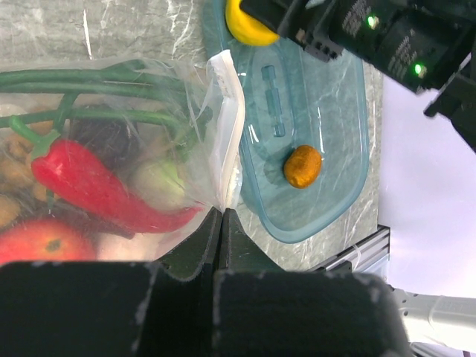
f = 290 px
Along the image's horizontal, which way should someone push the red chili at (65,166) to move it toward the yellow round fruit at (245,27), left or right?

Right.

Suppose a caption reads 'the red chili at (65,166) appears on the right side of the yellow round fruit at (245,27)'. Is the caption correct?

No.

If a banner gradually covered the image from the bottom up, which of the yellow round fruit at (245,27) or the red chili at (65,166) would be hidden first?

The red chili.

